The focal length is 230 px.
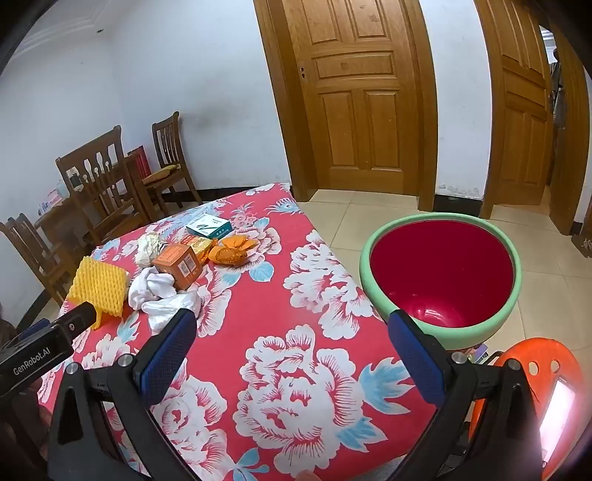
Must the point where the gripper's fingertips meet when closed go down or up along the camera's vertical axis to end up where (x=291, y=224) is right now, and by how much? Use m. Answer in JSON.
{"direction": "up", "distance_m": 0.070}

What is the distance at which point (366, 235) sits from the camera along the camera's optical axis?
1212mm

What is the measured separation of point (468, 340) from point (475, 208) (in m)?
1.386

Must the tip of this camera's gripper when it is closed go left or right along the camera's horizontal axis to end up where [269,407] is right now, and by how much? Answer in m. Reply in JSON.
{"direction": "left", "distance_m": 0.021}

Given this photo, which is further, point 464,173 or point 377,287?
point 464,173

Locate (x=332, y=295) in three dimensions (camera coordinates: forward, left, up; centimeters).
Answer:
(23.6, -4.1, -5.3)

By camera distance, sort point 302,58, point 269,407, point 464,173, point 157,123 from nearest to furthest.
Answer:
point 269,407
point 464,173
point 302,58
point 157,123

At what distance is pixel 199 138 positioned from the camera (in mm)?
1646

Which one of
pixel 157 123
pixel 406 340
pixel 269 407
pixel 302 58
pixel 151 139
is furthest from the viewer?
pixel 151 139

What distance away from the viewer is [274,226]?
37.3 cm

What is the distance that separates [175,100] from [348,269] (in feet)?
6.307

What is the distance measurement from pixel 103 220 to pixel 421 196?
1876 mm

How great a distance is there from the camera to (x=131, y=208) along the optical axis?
1.112 meters

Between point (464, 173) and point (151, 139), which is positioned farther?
point (151, 139)

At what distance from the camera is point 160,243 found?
13.59 inches

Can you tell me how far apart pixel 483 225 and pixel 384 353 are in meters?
0.284

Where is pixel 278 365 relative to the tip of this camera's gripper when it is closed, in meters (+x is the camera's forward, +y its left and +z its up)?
(0.052, 0.015, -0.070)

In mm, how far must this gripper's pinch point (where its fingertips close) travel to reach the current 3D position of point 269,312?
112

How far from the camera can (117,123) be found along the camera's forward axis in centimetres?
187.2

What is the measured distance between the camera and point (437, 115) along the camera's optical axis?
0.908m

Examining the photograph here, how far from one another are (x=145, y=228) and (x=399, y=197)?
5.013 feet

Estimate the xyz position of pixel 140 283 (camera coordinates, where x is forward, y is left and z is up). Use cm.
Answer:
(24.8, 20.3, -5.0)

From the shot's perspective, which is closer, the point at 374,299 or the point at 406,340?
the point at 406,340

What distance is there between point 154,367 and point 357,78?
1.613 m

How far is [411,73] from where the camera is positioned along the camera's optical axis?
0.957 metres

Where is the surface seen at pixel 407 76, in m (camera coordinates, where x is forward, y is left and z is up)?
(0.981, -0.703, 1.041)

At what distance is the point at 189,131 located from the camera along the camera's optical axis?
5.365 ft
